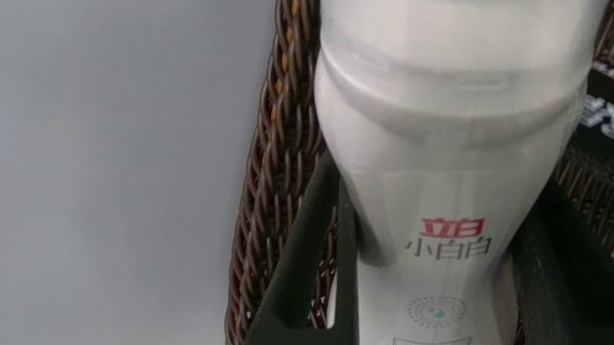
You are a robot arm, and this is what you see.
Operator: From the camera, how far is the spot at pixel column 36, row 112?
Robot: Around 7.1 inches
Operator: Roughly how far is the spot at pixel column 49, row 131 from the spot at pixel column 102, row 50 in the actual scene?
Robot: Around 1.2 inches
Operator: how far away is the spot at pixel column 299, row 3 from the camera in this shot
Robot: Around 8.0 inches
